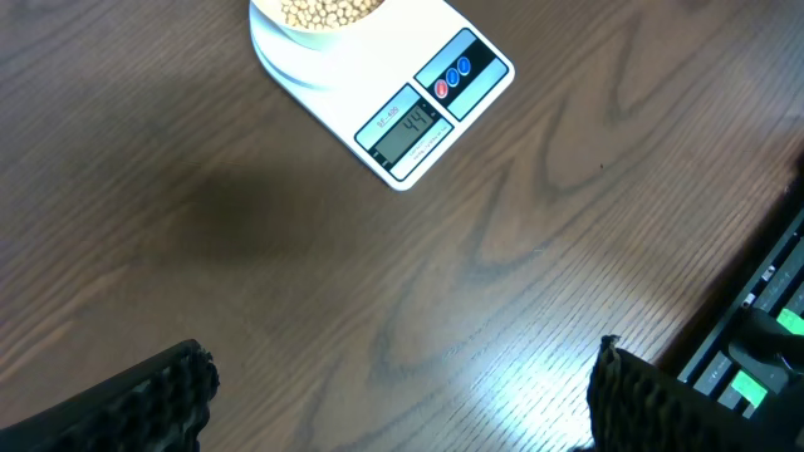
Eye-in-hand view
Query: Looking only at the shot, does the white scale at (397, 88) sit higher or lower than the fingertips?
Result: In the shot, the white scale at (397, 88) appears higher than the fingertips.
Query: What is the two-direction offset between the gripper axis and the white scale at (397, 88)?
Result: The gripper should go 7 millimetres left and 25 millimetres up.
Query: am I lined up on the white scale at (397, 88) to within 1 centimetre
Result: no
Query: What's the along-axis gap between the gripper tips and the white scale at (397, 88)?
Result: Something like 288 millimetres.
